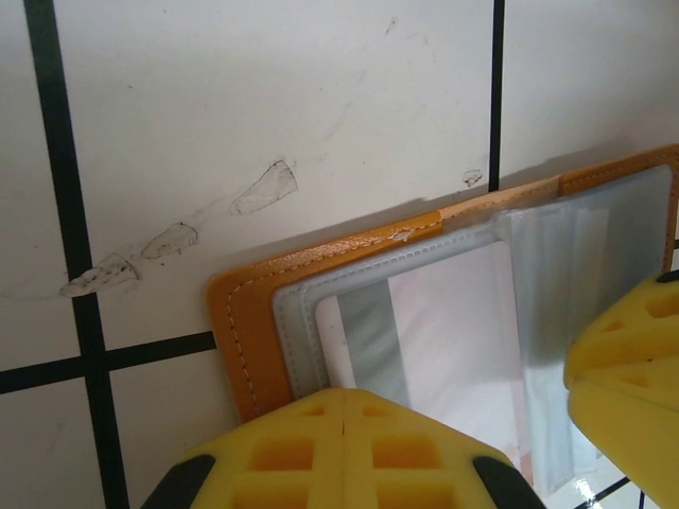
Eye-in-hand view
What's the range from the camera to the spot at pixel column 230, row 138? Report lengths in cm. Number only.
8.0
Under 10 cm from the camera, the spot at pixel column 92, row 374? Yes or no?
Yes.
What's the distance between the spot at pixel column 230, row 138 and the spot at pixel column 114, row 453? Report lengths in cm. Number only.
6.4
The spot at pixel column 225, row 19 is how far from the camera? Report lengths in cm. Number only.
7.7
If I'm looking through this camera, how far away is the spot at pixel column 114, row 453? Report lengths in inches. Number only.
3.1
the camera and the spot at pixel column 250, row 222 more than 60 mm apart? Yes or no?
Yes.
